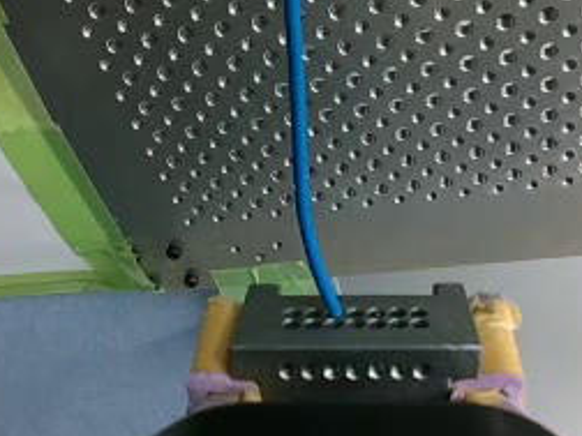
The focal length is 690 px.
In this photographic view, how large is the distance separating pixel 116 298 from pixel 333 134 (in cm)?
24.7

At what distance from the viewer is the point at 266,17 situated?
13.76 inches

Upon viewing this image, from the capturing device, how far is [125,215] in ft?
1.530

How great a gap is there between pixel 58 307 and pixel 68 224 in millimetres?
113

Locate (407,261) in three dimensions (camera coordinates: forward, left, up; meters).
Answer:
(0.465, -0.079, -0.030)

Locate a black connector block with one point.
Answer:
[354, 344]

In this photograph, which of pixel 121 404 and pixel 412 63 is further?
pixel 121 404

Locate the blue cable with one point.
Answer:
(296,100)

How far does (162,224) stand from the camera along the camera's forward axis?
18.43 inches

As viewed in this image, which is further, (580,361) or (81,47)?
(580,361)

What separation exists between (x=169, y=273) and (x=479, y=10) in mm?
282

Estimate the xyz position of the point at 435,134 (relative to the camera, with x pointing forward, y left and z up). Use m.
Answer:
(0.389, -0.082, 0.047)

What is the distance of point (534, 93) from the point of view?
0.360 metres

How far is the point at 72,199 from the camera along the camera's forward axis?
460 millimetres

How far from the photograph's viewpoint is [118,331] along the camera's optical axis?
1.884ft

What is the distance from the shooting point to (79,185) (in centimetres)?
45.1

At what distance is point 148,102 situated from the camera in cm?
39.8

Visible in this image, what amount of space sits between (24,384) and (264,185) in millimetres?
333

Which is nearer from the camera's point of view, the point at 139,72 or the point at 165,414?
the point at 139,72
